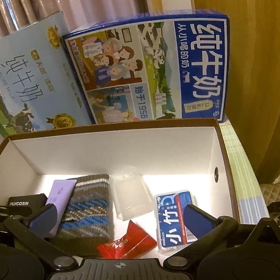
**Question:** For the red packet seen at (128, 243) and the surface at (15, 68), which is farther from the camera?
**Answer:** the surface at (15, 68)

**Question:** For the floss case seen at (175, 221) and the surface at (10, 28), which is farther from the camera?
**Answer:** the surface at (10, 28)

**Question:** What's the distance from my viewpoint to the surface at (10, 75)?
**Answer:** 26.8 cm

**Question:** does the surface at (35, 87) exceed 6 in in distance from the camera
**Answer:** yes

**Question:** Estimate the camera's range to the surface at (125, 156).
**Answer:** 29.3 cm

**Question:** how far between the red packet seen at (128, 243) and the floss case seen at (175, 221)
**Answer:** 6.8 cm

